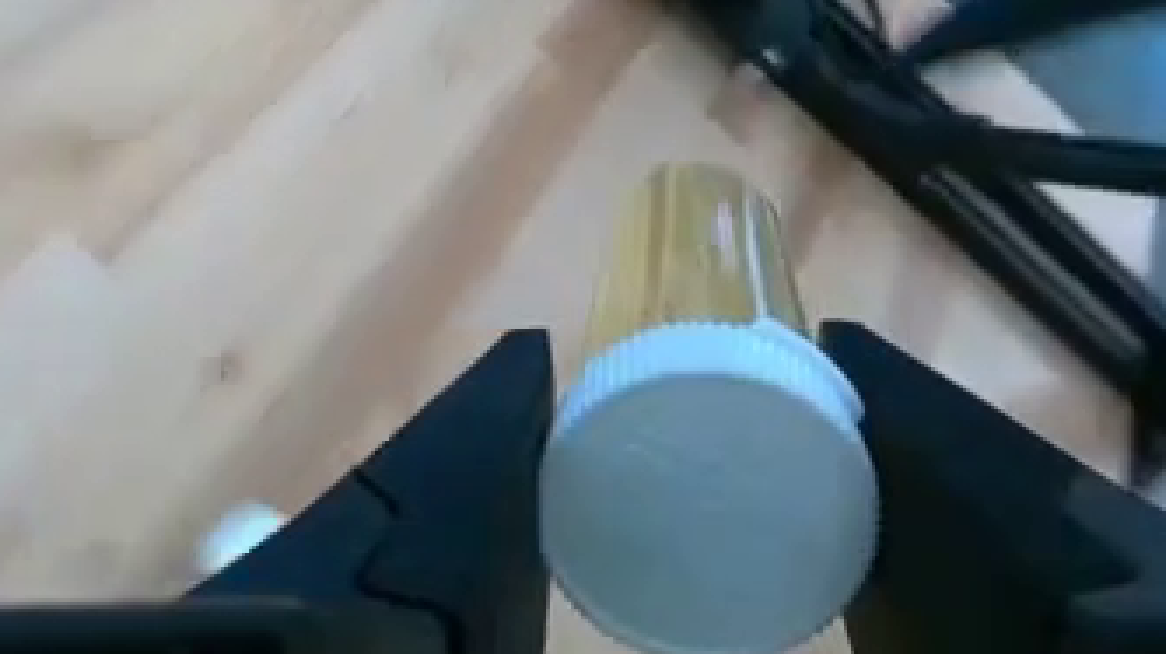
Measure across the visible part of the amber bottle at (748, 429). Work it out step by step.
Physical size ≈ 2.4 cm
Edge pixels: (574, 376), (878, 470)
Size in pixels = √((878 − 574)² + (470 − 376)²) = 318 px
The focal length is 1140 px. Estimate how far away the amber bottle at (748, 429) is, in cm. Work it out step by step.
Depth = focal length × physical size ÷ size in pixels = 1140 × 2.4 ÷ 318 = 8.6 cm
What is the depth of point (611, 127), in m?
0.545
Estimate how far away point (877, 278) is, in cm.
59.8
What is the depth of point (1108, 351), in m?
0.656
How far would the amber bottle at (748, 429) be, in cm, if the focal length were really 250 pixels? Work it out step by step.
Depth = focal length × physical size ÷ size in pixels = 250 × 2.4 ÷ 318 = 1.9 cm
